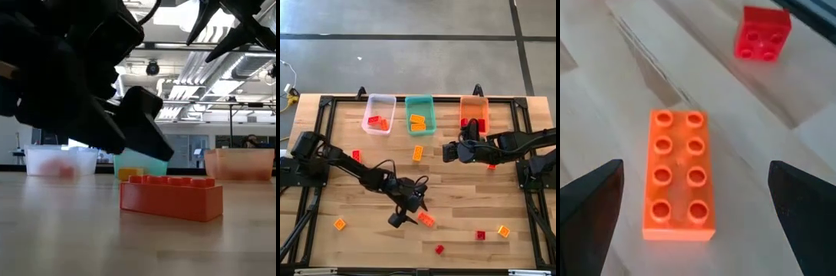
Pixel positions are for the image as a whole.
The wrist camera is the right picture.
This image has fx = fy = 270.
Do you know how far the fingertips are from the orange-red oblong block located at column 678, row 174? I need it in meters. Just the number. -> 0.020
